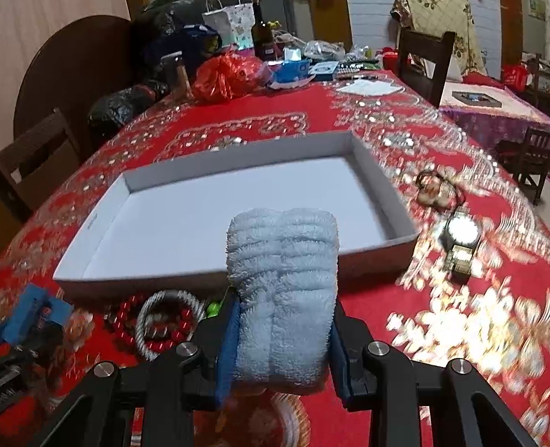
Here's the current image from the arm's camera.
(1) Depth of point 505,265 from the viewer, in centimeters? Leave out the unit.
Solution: 18.3
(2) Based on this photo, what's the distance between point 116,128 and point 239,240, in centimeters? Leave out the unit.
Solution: 99.6
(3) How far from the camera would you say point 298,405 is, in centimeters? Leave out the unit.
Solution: 14.4
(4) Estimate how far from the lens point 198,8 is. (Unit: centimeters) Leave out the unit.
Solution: 111.2
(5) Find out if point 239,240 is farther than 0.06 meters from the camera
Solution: Yes.
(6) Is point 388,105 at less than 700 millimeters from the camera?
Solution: Yes.
